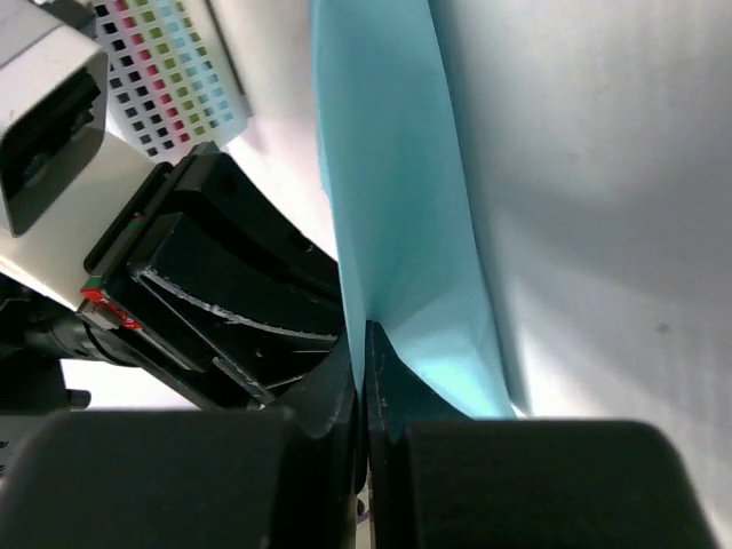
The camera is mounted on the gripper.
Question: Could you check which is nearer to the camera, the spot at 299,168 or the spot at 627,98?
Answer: the spot at 627,98

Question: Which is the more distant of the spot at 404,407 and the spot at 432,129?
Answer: the spot at 432,129

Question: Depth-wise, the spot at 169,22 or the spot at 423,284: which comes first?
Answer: the spot at 423,284

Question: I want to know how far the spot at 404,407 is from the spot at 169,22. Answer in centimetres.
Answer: about 35.5 centimeters

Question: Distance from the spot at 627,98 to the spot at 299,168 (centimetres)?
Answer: about 27.7 centimeters

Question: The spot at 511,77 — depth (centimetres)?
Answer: about 10.8 centimeters

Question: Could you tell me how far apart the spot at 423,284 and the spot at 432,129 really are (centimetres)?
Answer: about 5.0 centimeters

